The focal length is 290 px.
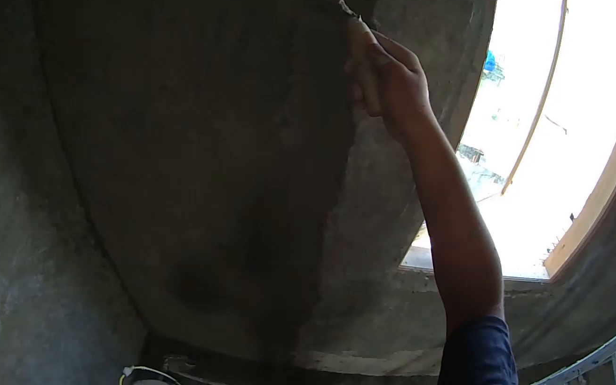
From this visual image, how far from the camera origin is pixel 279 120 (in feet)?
1.798

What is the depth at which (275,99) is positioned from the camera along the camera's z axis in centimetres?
52.2

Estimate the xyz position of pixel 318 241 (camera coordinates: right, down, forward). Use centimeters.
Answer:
(2.7, 12.4, 73.8)

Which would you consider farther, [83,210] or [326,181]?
[83,210]

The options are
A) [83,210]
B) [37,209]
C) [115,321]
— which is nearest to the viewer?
[37,209]

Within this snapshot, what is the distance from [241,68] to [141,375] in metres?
1.590

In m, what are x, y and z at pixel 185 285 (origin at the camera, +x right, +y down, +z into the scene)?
(-0.418, 0.325, 0.905)

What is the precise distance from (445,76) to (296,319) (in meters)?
0.895

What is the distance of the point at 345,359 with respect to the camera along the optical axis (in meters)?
1.208

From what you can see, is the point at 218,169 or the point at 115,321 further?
the point at 115,321

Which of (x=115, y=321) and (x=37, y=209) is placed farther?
(x=115, y=321)

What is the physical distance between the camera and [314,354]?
1179mm

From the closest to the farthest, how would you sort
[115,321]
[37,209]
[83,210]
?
[37,209] → [83,210] → [115,321]

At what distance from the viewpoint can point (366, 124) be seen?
0.547m

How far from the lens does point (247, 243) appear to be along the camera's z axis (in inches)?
29.81

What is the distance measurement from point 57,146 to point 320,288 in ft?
2.874

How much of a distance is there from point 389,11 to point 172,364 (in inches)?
62.45

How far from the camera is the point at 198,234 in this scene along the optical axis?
75.2cm

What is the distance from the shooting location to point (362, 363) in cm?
124.1

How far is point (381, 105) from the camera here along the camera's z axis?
0.326m

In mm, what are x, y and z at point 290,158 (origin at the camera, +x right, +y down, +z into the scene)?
(-36, -71, 602)

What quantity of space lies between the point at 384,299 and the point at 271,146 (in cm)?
62.0

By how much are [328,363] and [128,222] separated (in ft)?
3.703
